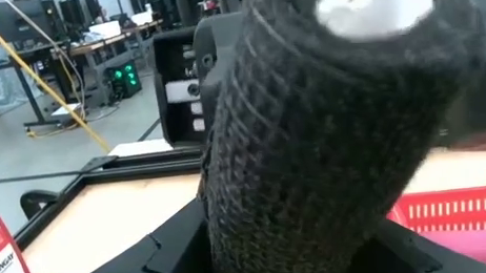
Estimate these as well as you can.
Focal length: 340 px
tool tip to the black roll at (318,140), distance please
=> Around 6.5cm, I'd say.
